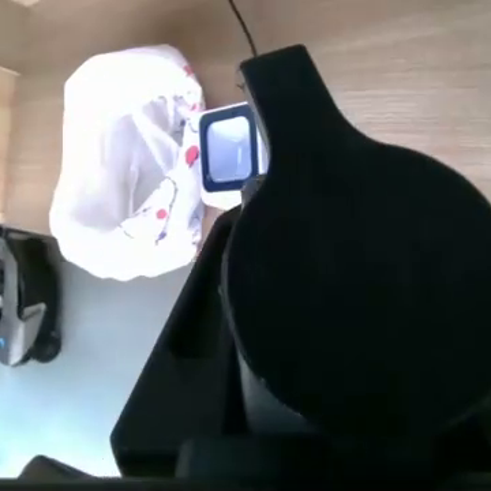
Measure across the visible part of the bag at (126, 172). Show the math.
True size ≈ 30.8 cm
Endpoints: (125, 280), (128, 49)
Size in the image = sqrt((128 - 125)^2 + (280 - 49)^2) = 231 px
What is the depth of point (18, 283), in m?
2.31
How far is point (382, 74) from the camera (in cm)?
45.2
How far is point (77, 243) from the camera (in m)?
0.64
